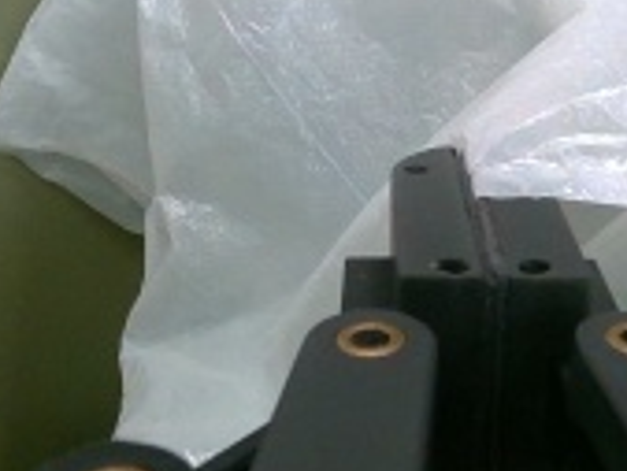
Query: I'm trying to figure out if the point at (x=495, y=428) or the point at (x=116, y=27) is closer to the camera. Which?
Result: The point at (x=495, y=428)
Query: Compared with the point at (x=283, y=261), is the point at (x=606, y=16) closer to the camera? Write 1 for yes and 0 for no.
Result: 1
Query: what is distance between the point at (x=228, y=79) and the point at (x=621, y=465)
Result: 0.139 m
Query: Estimate the distance that separates the point at (x=116, y=27) and the point at (x=495, y=428).
Result: 0.151 m
Query: Between the point at (x=228, y=79) and the point at (x=621, y=465), what's closest to the camera?
Result: The point at (x=621, y=465)
Query: Can you estimate how far the point at (x=606, y=16) is from the point at (x=283, y=261)?
Result: 0.084 m
Query: What's the z-distance of the point at (x=183, y=250) from the camera?
Result: 0.185 m
